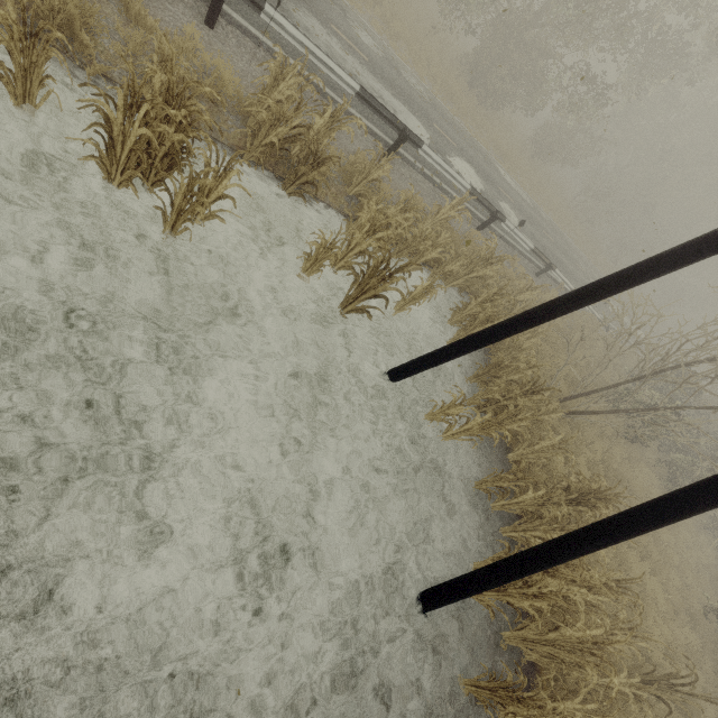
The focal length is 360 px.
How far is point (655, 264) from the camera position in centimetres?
411

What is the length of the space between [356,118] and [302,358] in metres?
4.29

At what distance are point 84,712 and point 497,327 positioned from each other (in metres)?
6.11

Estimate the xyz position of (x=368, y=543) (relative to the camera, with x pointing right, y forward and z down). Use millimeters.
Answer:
(143, 5402, 2777)

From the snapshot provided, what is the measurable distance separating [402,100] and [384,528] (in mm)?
13908

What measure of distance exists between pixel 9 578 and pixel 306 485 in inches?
120

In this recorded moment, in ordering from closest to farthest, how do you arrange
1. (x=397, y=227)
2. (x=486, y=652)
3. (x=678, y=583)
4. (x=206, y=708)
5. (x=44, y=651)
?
(x=44, y=651) < (x=206, y=708) < (x=486, y=652) < (x=397, y=227) < (x=678, y=583)

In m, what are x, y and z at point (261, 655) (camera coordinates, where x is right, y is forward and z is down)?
(-1.07, 3.97, 3.28)

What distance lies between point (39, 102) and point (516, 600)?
9229 millimetres

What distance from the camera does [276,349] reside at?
5770 millimetres

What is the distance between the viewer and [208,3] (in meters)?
7.43

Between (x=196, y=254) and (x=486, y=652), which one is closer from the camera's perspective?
(x=196, y=254)

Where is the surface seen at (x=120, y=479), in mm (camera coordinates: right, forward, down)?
(-2524, 3801, 1277)

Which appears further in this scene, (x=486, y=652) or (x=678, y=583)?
(x=678, y=583)

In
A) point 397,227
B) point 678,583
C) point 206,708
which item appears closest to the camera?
point 206,708

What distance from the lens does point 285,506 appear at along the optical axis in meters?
4.82

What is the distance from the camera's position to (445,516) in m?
6.68

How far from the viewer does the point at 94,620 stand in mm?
3262

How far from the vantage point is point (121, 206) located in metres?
5.05

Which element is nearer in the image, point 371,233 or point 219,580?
point 219,580

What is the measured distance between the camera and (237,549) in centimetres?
424

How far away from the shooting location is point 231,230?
617cm
